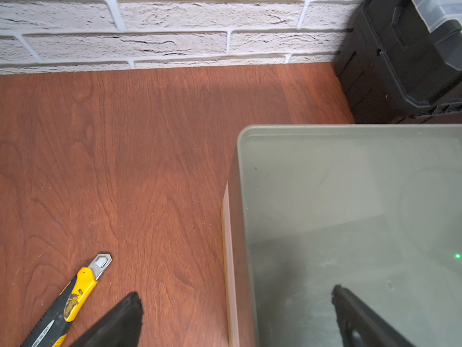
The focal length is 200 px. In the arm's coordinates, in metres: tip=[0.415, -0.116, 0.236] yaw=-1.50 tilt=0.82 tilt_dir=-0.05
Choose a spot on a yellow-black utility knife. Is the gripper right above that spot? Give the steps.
Yellow-black utility knife: pixel (65, 305)
Where the gripper would land: (238, 294)
Offset right in the picture ≈ -0.198 m
Offset up in the picture ≈ -0.034 m
Picture right, in the arm's axes = (cos(yaw), sin(yaw)) = (cos(-1.50), sin(-1.50)) = (0.071, -0.997)
Picture up, in the arm's axes = (-sin(yaw), cos(yaw)) = (0.997, 0.071)
Move = offset right × picture right + offset up × picture up = -0.198 × (0.071, -0.997) + (-0.034) × (0.997, 0.071) = (-0.048, 0.195) m
Target = tip + move = (0.415, -0.116) + (-0.048, 0.195) = (0.367, 0.079) m
Distance to move = √((-0.048)² + 0.195²) = 0.201 m
Lined up (within 0.02 m)? 0.201 ≥ 0.02, so no
